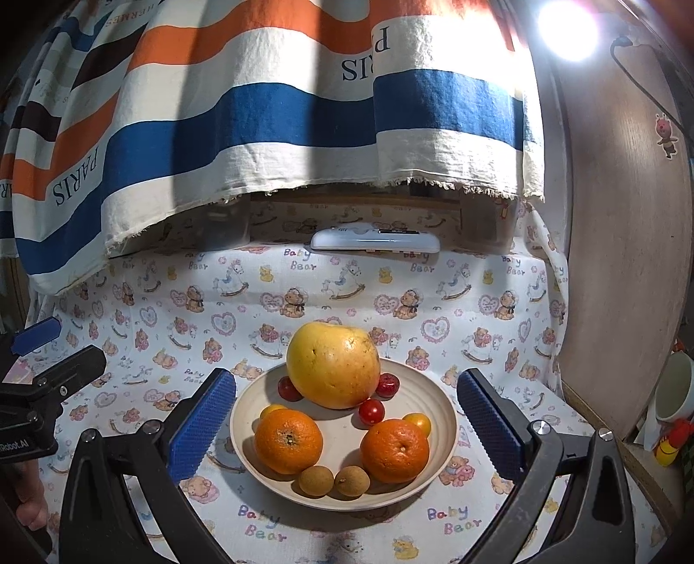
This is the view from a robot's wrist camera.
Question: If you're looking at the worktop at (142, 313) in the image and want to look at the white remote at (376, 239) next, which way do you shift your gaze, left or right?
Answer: right

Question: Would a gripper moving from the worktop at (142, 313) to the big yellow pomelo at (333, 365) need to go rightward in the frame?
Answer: yes

